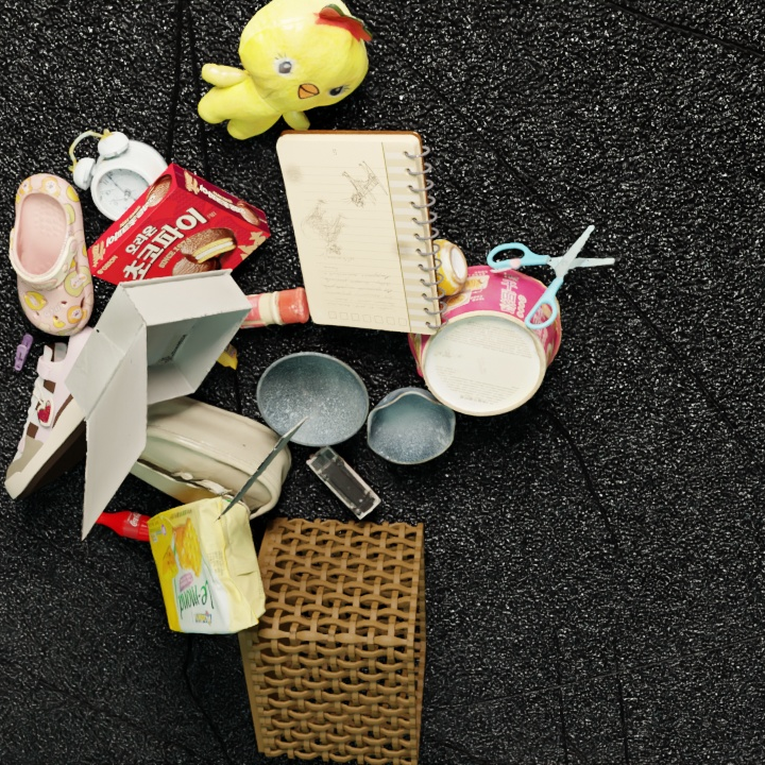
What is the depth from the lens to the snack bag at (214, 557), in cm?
122.5
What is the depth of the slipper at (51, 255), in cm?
112.8
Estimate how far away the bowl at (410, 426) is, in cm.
119.7
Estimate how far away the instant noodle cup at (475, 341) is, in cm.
111.6
